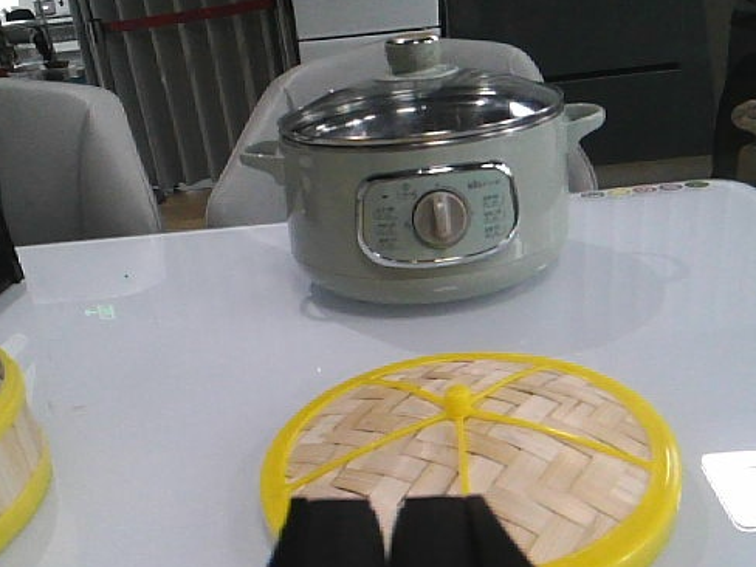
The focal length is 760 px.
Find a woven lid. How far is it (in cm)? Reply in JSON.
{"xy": [567, 454], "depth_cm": 37.6}
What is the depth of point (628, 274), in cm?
64.5
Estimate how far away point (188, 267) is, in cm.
77.7
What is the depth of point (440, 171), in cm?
54.6
